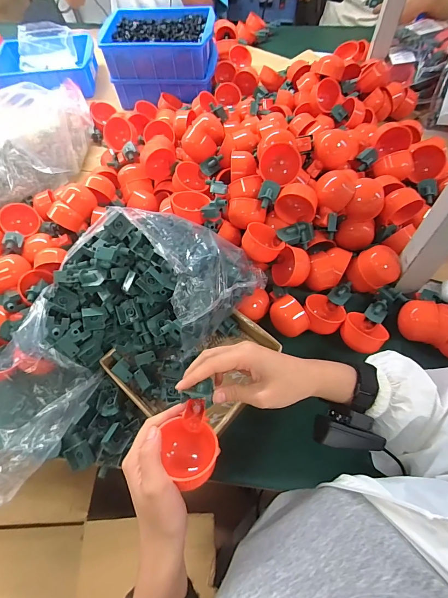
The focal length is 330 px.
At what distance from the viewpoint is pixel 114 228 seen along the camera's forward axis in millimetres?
444

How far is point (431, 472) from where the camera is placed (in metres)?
0.323

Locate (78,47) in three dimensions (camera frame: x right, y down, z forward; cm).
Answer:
(-39.1, -67.3, 88.2)

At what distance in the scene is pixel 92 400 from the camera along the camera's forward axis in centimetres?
46.2

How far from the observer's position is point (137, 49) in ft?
2.375

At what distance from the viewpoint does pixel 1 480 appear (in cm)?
42.2

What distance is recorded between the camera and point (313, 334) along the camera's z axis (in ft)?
1.667

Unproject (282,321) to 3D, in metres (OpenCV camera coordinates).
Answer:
(0.088, 0.034, 0.492)

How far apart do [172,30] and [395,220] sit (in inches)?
26.37

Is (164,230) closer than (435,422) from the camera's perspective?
No

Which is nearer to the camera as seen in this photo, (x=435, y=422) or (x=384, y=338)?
(x=435, y=422)

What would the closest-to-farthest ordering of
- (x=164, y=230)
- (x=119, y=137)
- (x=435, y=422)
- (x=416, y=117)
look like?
(x=435, y=422)
(x=164, y=230)
(x=119, y=137)
(x=416, y=117)

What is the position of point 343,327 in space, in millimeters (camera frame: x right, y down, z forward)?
(177, 42, 485)

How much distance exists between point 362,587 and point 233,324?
1.073ft

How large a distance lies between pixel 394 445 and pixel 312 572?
18.2 cm

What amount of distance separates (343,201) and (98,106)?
0.616 meters

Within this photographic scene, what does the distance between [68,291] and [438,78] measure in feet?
2.802

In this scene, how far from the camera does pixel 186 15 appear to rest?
2.564 feet

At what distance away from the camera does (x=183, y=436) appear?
0.339m

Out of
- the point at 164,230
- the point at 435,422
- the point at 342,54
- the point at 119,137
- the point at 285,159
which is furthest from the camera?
the point at 342,54

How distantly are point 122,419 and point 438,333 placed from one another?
0.462 metres

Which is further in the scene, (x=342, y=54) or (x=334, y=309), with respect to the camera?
(x=342, y=54)

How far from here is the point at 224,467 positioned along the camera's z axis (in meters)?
0.439
